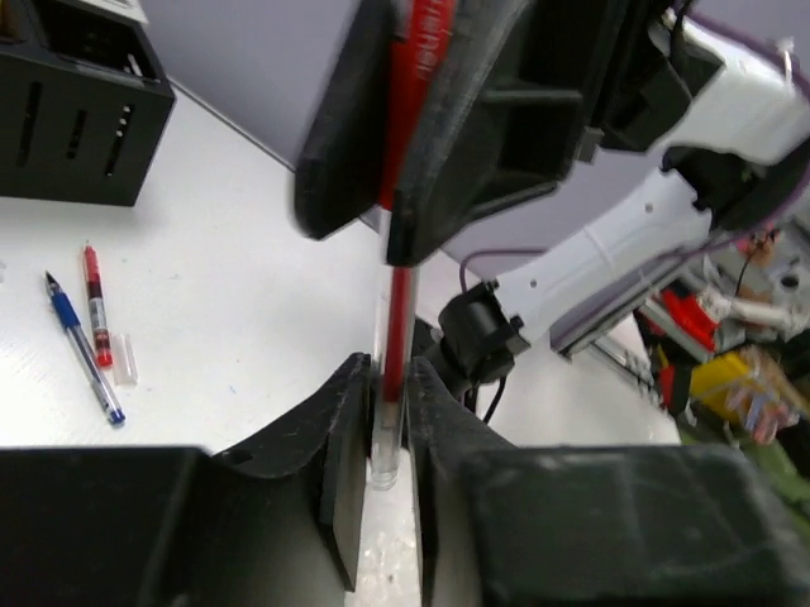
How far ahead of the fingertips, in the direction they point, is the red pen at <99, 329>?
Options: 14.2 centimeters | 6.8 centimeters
14.2 centimeters
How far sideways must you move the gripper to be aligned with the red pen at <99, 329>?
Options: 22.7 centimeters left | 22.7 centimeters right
22.7 centimeters left
